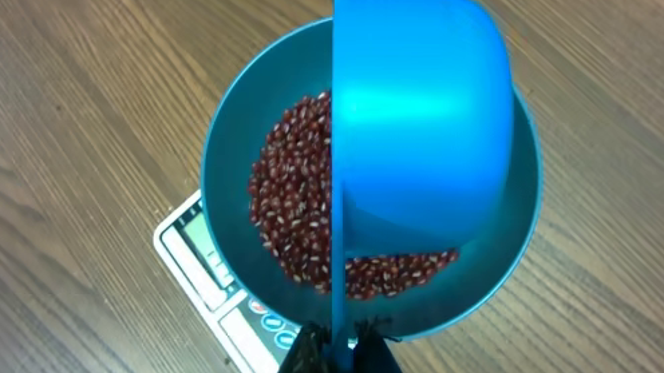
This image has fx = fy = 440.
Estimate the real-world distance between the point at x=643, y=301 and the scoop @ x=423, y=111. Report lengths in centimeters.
roughly 27.7 centimetres
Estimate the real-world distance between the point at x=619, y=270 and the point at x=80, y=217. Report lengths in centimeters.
roughly 39.0 centimetres
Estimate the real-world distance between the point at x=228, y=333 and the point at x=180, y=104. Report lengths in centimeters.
roughly 17.8 centimetres
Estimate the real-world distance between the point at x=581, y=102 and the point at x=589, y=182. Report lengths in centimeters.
roughly 6.0 centimetres
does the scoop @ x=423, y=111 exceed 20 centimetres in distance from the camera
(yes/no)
no
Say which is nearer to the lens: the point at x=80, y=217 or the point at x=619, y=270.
the point at x=619, y=270
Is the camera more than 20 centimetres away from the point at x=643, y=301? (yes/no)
yes
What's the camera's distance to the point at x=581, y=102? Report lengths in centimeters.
roughly 30.9 centimetres
